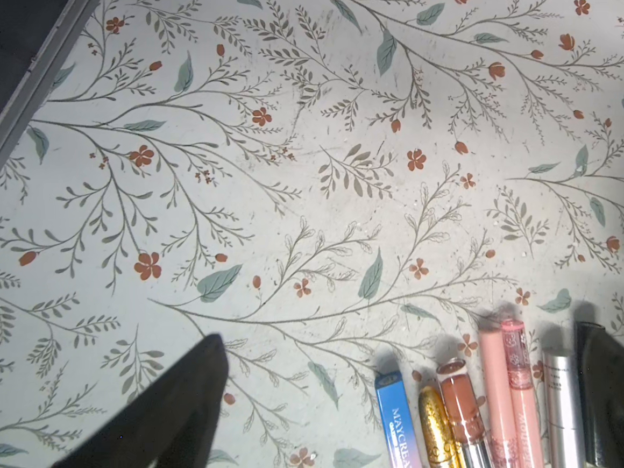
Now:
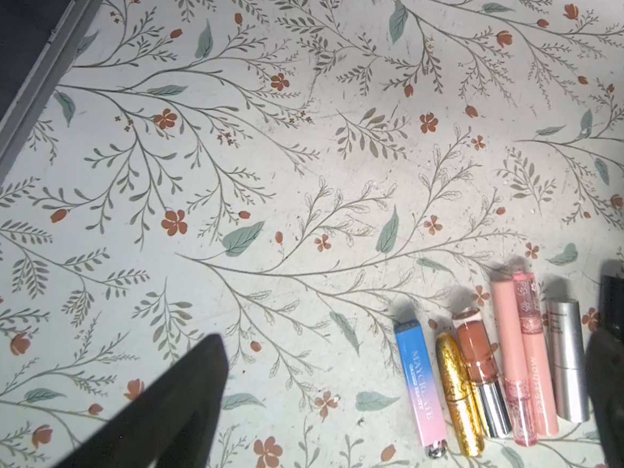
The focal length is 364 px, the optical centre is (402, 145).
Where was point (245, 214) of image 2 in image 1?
[222, 257]
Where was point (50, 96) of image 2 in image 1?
[23, 132]
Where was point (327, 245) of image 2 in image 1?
[307, 290]
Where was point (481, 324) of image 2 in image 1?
[467, 377]
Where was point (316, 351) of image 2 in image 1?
[292, 404]
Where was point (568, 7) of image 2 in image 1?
[564, 37]
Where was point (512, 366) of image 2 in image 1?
[499, 423]
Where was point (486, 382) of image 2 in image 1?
[471, 442]
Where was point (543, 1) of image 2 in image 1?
[537, 31]
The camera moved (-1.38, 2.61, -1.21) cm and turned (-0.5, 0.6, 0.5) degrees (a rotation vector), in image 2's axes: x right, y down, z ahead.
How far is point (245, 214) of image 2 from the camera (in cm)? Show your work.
In image 1: (222, 257)
Lens distortion: small, but non-square pixels can throw off triangulation
Depth ~ 27.7 cm
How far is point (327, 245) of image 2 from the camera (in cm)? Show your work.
In image 1: (307, 290)
Lens distortion: small, but non-square pixels can throw off triangulation
Depth ~ 27.8 cm
